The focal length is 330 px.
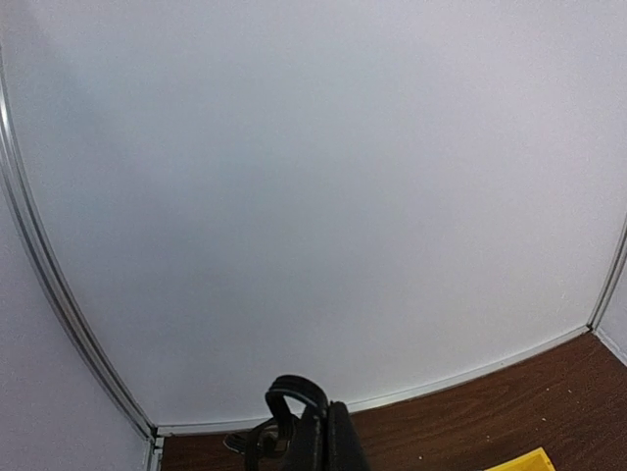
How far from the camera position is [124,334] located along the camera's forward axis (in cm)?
47.4

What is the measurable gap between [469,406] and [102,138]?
78.9 cm

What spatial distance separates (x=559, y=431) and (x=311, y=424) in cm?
70.8

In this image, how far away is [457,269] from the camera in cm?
53.2

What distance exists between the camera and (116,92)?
0.320 meters

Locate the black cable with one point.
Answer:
[291, 392]

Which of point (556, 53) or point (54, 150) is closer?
point (54, 150)

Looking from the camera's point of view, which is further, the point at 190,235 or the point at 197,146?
the point at 190,235

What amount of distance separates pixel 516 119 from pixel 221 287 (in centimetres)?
52.1

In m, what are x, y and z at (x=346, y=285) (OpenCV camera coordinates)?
(0.037, 0.061, 0.503)

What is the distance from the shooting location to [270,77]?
352mm

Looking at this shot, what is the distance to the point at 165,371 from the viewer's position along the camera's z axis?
1.720ft

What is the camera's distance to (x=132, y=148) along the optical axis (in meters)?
0.355

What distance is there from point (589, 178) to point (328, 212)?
538 mm

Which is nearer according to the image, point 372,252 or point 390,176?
point 390,176

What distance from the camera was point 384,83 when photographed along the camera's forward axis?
0.378 meters

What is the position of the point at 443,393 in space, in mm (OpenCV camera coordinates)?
(259, 316, 623)

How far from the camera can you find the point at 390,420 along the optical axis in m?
0.585
